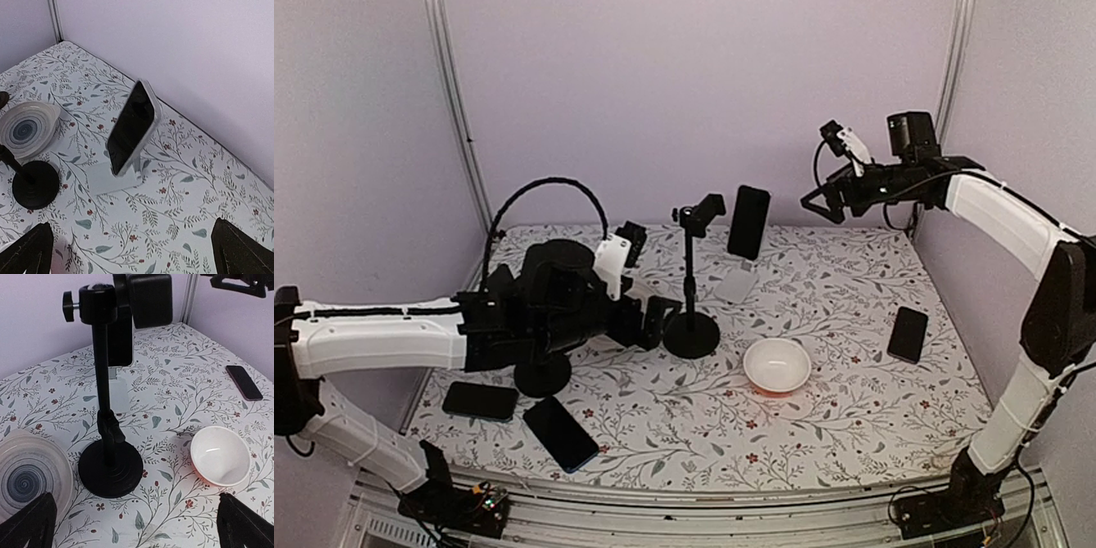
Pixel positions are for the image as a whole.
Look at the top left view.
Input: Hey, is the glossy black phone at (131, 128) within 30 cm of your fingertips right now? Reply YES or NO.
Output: YES
